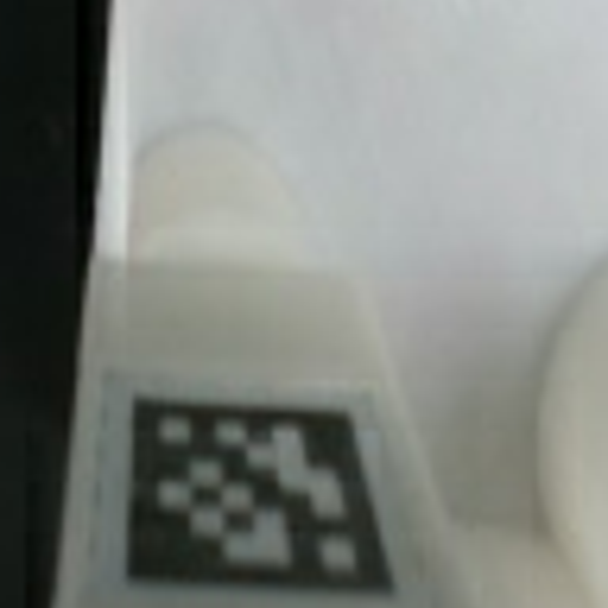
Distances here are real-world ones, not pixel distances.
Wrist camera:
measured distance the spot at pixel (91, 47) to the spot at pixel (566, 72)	69 millimetres
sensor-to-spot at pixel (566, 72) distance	152 millimetres
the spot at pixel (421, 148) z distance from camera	150 millimetres
